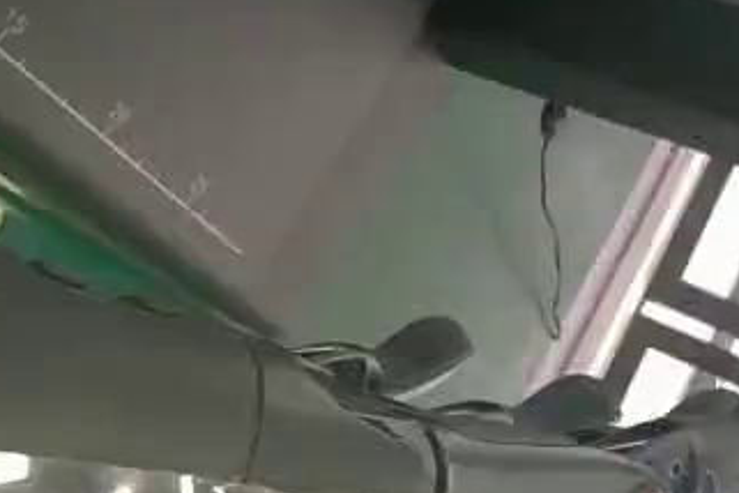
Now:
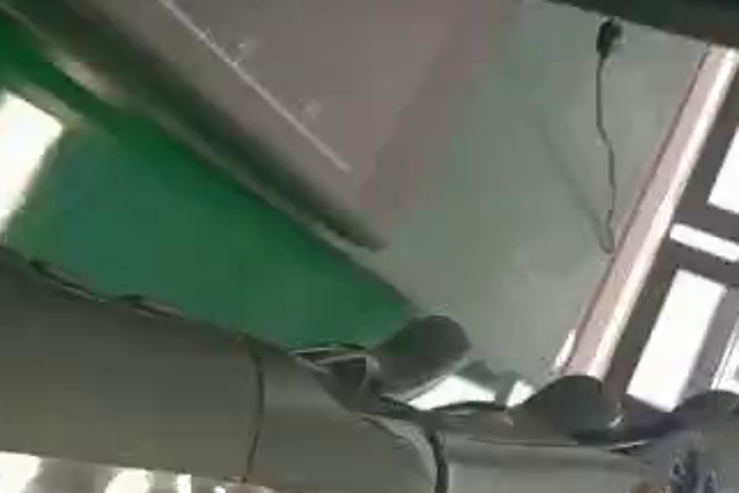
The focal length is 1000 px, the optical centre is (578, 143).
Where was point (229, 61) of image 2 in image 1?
[96, 131]
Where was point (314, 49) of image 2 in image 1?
[204, 121]
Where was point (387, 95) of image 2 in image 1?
[294, 172]
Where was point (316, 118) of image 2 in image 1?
[205, 196]
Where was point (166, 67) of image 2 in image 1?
[17, 137]
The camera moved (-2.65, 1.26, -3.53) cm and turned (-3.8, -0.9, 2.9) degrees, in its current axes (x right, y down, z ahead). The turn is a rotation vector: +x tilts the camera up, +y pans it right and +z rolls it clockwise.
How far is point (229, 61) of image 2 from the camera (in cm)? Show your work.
In image 1: (96, 131)
Lens distortion: small
Without the rotation = (96, 131) rotated by (3.8, 0.9, -2.9) degrees = (113, 89)
Parallax in x = 113 - 229 = -116 px
Pixels from centre = 113 - 578 = -465 px
Depth = (focal length * move right - pixels from centre * move ahead) / parallax = (1000 * (-2.65) - (-465) * (-3.53)) / (-116) = (-2650 - 1641.45) / (-116) = -4291.45 / (-116) = 37.0 cm
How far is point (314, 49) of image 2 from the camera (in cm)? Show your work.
In image 1: (204, 121)
Lens distortion: small
Without the rotation = (204, 121) rotated by (3.8, 0.9, -2.9) degrees = (218, 73)
Parallax in x = 218 - 314 = -96 px
Pixels from centre = 218 - 578 = -360 px
Depth = (focal length * move right - pixels from centre * move ahead) / parallax = (1000 * (-2.65) - (-360) * (-3.53)) / (-96) = (-2650 - 1270.8) / (-96) = -3920.8 / (-96) = 40.8 cm
